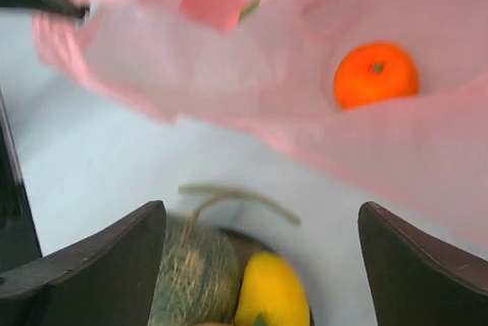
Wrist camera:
Query: Hit the orange ball sideways toward the farthest side edge of the frame. Which way is that, left or right?
Result: Left.
Query: Could the gripper sweep through the whole left half of the photo and hit the orange ball?
Result: No.
